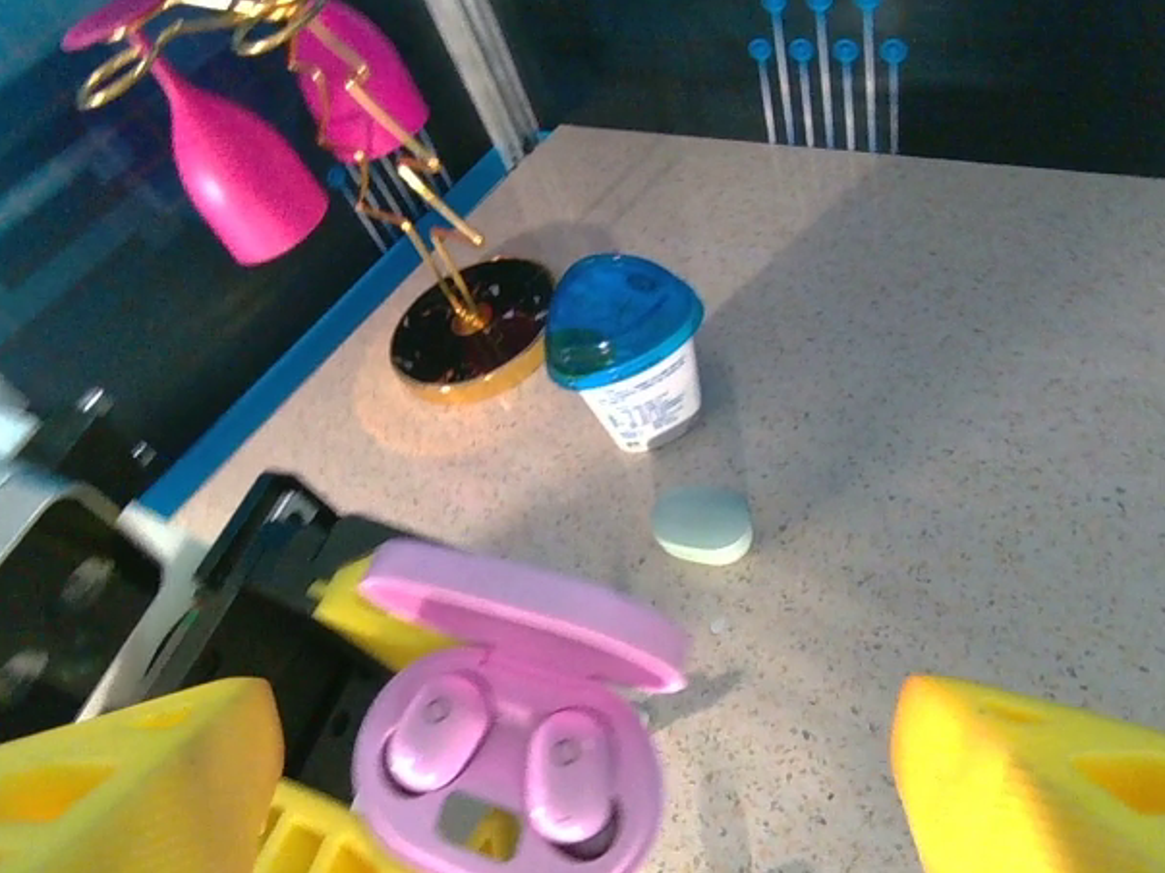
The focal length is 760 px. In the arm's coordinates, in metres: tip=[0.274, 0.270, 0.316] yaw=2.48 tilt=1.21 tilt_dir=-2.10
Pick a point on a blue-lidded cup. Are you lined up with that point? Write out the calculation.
Blue-lidded cup: at (628, 352)
Going straight down, the gripper lands at: (677, 823)
Error right in the image ≈ -0.036 m
Error up in the image ≈ 0.287 m
Image right, in the arm's axes = (cos(yaw), sin(yaw)) = (cos(2.48), sin(2.48)) = (-0.789, 0.614)
Image up, in the arm's axes = (-sin(yaw), cos(yaw)) = (-0.614, -0.789)
Move = error right · image right + error up · image up = -0.036 · (-0.789, 0.614) + 0.287 · (-0.614, -0.789) = (-0.148, -0.249) m
Target = tip + move = (0.274, 0.270) + (-0.148, -0.249) = (0.126, 0.021) m
Length of the move = √((-0.148)² + (-0.249)²) = 0.290 m
Lined up (within 0.02 m)? 0.290 ≥ 0.02, so no
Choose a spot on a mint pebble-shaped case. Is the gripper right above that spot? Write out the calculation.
Mint pebble-shaped case: at (704, 526)
Going straight down, the gripper lands at: (677, 823)
Error right in the image ≈ -0.018 m (measured in the arm's xy plane; from this camera angle, the point appears right of the landing spot)
Error up in the image ≈ 0.213 m
Image right, in the arm's axes = (cos(yaw), sin(yaw)) = (cos(2.48), sin(2.48)) = (-0.789, 0.614)
Image up, in the arm's axes = (-sin(yaw), cos(yaw)) = (-0.614, -0.789)
Move = error right · image right + error up · image up = -0.018 · (-0.789, 0.614) + 0.213 · (-0.614, -0.789) = (-0.117, -0.179) m
Target = tip + move = (0.274, 0.270) + (-0.117, -0.179) = (0.157, 0.091) m
Length of the move = √((-0.117)² + (-0.179)²) = 0.214 m
Lined up (within 0.02 m)? 0.214 ≥ 0.02, so no
